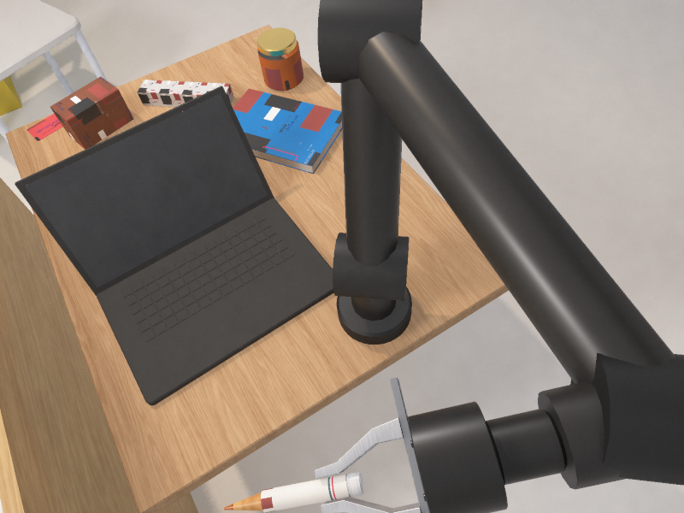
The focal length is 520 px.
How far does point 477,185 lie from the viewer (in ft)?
1.33

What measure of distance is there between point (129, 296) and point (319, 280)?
0.31 m

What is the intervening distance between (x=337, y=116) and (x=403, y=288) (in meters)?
0.49

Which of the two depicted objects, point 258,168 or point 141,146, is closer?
point 141,146

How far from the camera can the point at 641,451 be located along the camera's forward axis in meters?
0.32

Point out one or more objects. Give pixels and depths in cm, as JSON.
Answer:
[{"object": "book", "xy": [287, 129], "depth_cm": 101.8}, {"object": "card", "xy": [44, 127], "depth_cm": 110.9}, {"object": "box", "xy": [92, 112], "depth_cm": 102.6}]

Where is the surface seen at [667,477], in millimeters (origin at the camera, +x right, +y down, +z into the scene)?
(204, 138, 329)

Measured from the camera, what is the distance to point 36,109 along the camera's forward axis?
7.286 feet

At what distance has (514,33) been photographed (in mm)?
2261

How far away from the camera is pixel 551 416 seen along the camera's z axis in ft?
1.17

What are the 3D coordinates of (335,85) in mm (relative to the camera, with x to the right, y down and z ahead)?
(-26, -701, 2156)

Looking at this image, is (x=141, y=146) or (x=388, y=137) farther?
(x=141, y=146)

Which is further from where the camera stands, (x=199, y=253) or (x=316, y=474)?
(x=199, y=253)

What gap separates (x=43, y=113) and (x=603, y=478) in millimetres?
2460

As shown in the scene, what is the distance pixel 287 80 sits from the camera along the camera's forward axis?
1092 mm

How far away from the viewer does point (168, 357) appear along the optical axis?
30.48 inches

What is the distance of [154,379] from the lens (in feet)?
2.48

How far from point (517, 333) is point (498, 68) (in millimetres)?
1190
